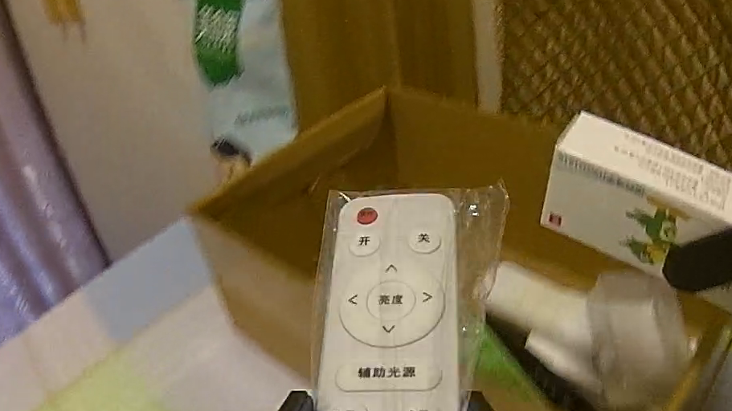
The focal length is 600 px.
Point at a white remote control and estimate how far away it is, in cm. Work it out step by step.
Location: (387, 358)
Endpoints: (316, 380), (459, 380)
Apparent size = 459 - 316 = 143 px
True size ≈ 3.7 cm
Distance from the camera = focal length · true size / apparent size = 600 · 3.7 / 143 = 15.5 cm
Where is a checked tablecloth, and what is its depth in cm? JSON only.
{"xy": [98, 382], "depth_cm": 45.2}
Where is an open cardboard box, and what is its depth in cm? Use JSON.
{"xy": [275, 229], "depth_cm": 46.6}
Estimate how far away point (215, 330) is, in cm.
48.7
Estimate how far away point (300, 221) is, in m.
0.484
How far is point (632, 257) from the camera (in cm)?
20.4
